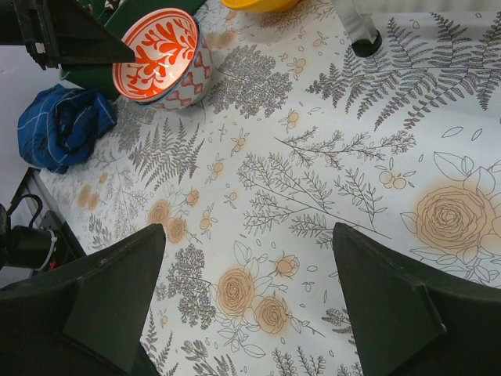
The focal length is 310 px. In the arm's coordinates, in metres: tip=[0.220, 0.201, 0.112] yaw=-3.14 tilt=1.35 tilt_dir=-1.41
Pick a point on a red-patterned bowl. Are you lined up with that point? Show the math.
Red-patterned bowl: pixel (164, 38)
Spot straight below the gripper: (329, 263)
Gap right in the image ≈ -0.153 m
Gap up in the image ≈ 0.277 m
Image right, in the arm's axes = (cos(yaw), sin(yaw)) = (cos(-3.14), sin(-3.14)) = (-1.000, -0.002)
Image up, in the arm's axes = (-sin(yaw), cos(yaw)) = (0.002, -1.000)
Move = gap right * image right + gap up * image up = -0.153 * (-1.000, -0.002) + 0.277 * (0.002, -1.000) = (0.154, -0.277) m
New position = tip + move = (0.220, 0.201) + (0.154, -0.277) = (0.374, -0.076) m
Distance to move = sqrt(0.154^2 + (-0.277)^2) = 0.317 m
Lined up (within 0.02 m)? 0.317 >= 0.02, so no
